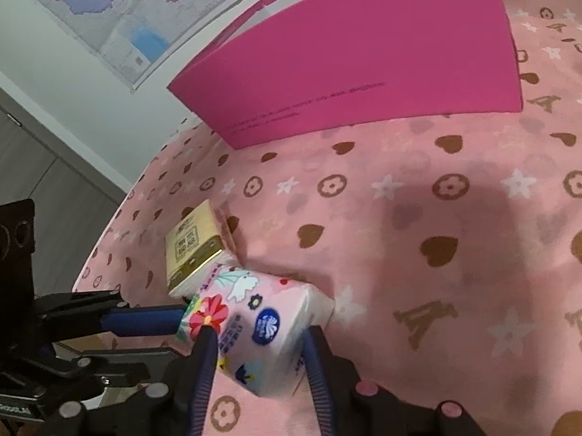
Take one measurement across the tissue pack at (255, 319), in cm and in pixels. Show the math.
Actual size ≈ 4.8 cm
Opposite edges: (228, 375), (276, 276)
Size in the image = √((276 - 228)² + (375 - 276)²) = 110 px
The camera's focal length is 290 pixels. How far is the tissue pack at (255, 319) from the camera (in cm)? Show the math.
Distance = focal length × actual size / size in the image = 290 × 4.8 / 110 = 12.7 cm
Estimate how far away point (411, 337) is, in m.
0.105
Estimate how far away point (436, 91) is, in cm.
13.9
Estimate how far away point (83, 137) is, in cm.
112.6
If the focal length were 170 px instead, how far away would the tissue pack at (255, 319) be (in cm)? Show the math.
Distance = focal length × actual size / size in the image = 170 × 4.8 / 110 = 7.4 cm
